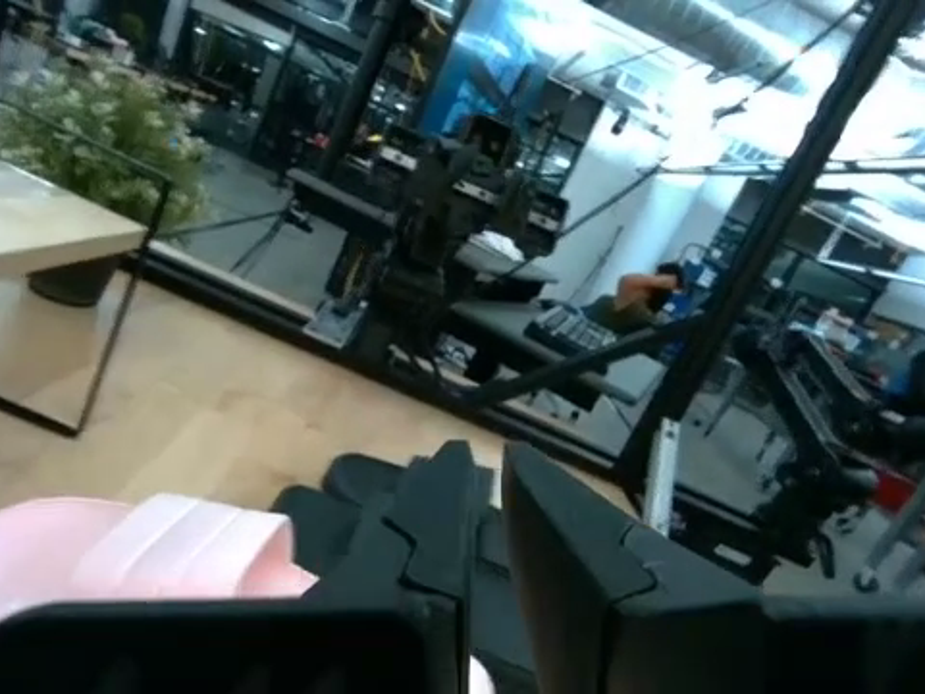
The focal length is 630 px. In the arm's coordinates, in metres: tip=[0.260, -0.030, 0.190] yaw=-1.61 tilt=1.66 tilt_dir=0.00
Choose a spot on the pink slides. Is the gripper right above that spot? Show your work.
Pink slides: at (135, 550)
Where the gripper would land: below the picture
Offset right in the picture ≈ -0.079 m
Offset up in the picture ≈ 0.132 m
Picture right, in the arm's axes = (cos(yaw), sin(yaw)) = (cos(-1.61), sin(-1.61)) = (-0.039, -0.999)
Picture up, in the arm's axes = (-sin(yaw), cos(yaw)) = (0.999, -0.039)
Move = offset right × picture right + offset up × picture up = -0.079 × (-0.039, -0.999) + 0.132 × (0.999, -0.039) = (0.135, 0.074) m
New position = tip + move = (0.260, -0.030) + (0.135, 0.074) = (0.395, 0.044) m
Distance to move = √(0.135² + 0.074²) = 0.154 m
Lined up (within 0.02 m)? 0.154 ≥ 0.02, so no
